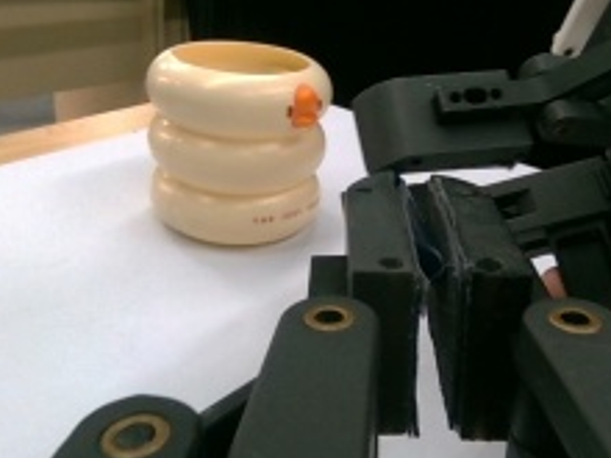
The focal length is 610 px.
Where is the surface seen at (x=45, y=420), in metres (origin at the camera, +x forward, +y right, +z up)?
(0.233, -0.096, -0.071)

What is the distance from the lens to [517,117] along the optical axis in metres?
0.159

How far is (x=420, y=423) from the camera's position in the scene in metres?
0.243

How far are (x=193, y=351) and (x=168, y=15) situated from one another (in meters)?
1.737

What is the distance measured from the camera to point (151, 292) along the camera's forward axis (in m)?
0.308

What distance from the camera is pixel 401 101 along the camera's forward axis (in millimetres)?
164

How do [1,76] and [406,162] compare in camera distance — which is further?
[1,76]

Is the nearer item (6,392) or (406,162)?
(406,162)

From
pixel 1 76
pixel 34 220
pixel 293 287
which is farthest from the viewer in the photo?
pixel 1 76

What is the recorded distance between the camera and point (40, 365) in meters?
0.259

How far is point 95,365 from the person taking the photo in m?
0.261

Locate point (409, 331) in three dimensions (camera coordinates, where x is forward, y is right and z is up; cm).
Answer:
(8.4, 1.5, -1.4)

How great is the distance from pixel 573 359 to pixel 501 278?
1.7 centimetres

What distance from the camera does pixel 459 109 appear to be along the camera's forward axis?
157mm

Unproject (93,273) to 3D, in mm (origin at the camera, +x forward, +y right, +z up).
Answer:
(319, -108, -23)

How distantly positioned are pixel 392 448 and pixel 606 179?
12.7 centimetres

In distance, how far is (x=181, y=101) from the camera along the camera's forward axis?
314mm

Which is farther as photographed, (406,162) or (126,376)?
(126,376)

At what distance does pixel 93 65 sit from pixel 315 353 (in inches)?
72.77

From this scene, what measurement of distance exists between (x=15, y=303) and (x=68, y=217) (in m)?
0.085

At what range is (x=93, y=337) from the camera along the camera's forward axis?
27.6 cm

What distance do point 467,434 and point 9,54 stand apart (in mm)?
1729

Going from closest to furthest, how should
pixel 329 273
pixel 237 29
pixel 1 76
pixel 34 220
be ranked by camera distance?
pixel 329 273
pixel 34 220
pixel 237 29
pixel 1 76
